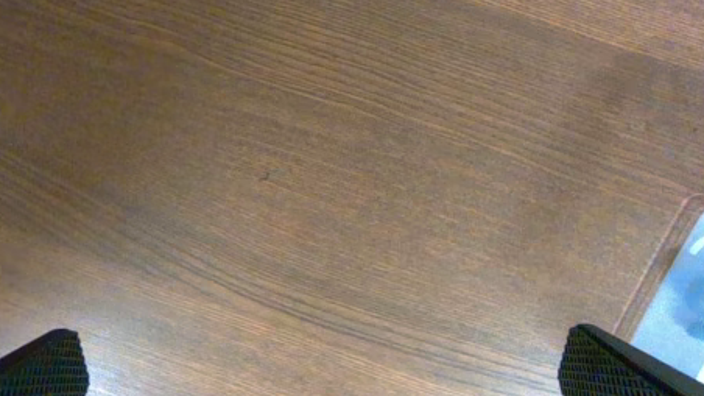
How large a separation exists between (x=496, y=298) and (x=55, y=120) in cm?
36.9

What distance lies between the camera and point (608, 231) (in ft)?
1.252

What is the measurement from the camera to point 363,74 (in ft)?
1.247

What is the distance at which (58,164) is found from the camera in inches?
15.31

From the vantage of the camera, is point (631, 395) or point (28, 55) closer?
point (631, 395)

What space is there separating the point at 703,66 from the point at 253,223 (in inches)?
13.86

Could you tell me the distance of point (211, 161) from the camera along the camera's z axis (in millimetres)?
386

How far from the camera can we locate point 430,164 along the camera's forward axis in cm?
38.2

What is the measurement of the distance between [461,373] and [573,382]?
0.312 m

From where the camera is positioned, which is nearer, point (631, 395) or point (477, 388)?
point (631, 395)

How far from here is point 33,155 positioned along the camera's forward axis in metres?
0.389

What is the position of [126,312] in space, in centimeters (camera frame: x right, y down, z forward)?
(-17.8, 9.0, 39.3)

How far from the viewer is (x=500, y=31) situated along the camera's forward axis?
37.6 cm

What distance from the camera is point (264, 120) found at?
383mm

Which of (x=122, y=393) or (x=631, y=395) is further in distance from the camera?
(x=122, y=393)

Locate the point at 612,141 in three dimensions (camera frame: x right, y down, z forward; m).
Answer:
(0.191, -0.042, 0.378)

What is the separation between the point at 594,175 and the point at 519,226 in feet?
0.217

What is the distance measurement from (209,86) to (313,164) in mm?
101

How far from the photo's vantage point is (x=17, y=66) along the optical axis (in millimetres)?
386

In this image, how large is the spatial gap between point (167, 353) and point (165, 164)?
0.148m

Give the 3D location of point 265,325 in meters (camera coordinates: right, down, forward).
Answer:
(-0.067, 0.098, 0.391)
